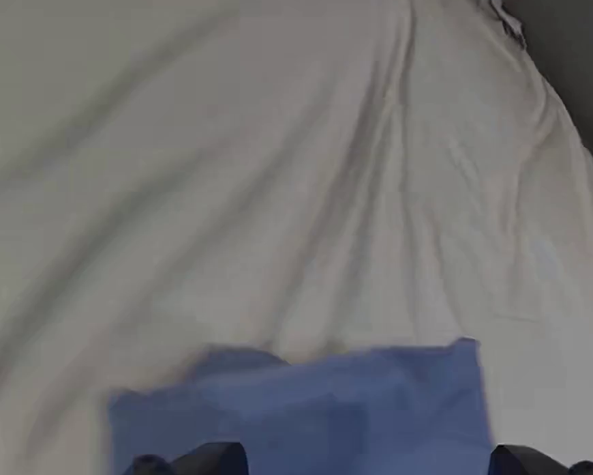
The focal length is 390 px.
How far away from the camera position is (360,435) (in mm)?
225

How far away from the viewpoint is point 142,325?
0.235 meters

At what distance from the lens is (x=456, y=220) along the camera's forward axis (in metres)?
0.389

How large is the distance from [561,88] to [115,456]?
1.131 m

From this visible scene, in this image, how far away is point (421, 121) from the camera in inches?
18.21

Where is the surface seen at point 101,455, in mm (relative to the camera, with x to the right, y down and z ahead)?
(-119, 119, 186)

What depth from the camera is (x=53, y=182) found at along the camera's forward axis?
259 mm

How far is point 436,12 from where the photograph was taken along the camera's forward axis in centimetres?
73.1

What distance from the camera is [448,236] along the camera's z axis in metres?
0.372

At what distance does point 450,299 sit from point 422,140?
0.206m

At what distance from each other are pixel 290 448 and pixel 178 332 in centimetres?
10.0

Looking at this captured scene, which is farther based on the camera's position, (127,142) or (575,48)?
(575,48)

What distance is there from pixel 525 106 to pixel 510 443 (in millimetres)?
646

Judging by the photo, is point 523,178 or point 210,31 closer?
point 210,31

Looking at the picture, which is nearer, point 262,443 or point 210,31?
point 262,443

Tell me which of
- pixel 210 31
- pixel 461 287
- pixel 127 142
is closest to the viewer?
pixel 127 142

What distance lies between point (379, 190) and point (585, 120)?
75.3 centimetres

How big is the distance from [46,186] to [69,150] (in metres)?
0.037

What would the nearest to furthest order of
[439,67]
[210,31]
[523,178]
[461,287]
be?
[461,287], [210,31], [523,178], [439,67]

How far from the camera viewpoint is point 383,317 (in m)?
0.296

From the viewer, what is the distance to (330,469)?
21.0 cm

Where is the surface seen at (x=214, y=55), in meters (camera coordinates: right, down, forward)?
(-0.093, -0.192, 0.385)

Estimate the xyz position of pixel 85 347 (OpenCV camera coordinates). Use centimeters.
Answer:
(-13.4, 6.3, 21.5)
